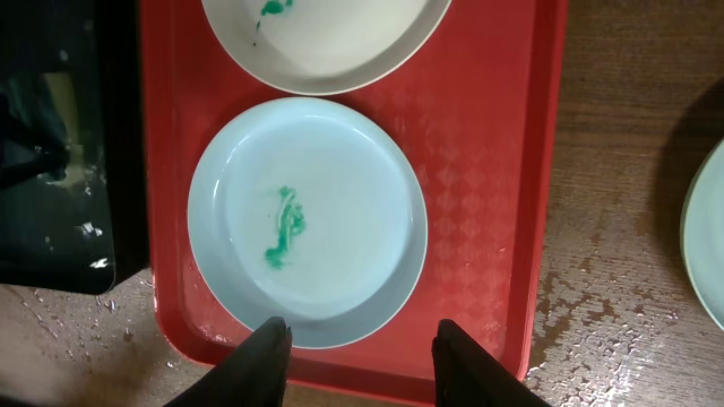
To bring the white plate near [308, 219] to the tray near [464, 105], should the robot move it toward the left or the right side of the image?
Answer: right
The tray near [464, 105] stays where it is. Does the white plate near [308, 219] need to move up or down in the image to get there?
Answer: up
